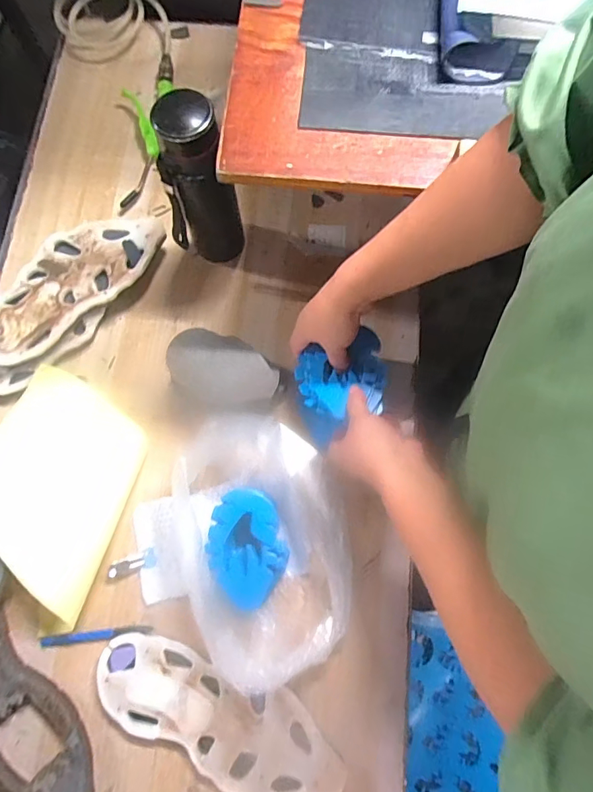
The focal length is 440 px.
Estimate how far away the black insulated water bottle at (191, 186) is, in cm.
54.5
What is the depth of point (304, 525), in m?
0.468
